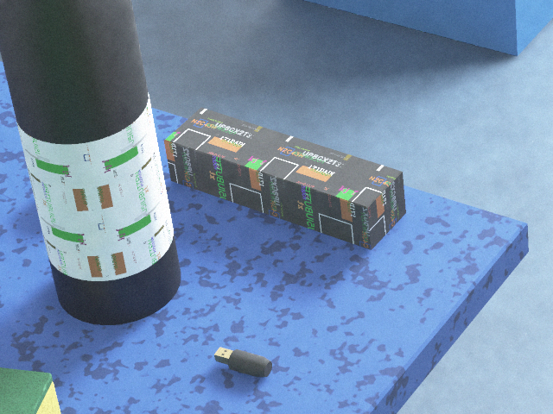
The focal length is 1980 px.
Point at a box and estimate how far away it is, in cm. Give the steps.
Position in the image: (287, 178)
Endpoints: (168, 138), (403, 216)
Apparent size = √((403 - 168)² + (216 - 138)²) = 248 px
Actual size ≈ 18.4 cm
Depth = focal length · actual size / apparent size = 1980 · 18.4 / 248 = 146.9 cm
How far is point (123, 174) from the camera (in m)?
1.282
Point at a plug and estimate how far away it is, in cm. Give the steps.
Position in the image: (244, 361)
Endpoints: (214, 353), (271, 370)
Apparent size = √((271 - 214)² + (370 - 353)²) = 59 px
Actual size ≈ 4.0 cm
Depth = focal length · actual size / apparent size = 1980 · 4.0 / 59 = 134.2 cm
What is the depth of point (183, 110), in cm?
269.6
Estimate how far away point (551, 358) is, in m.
2.234
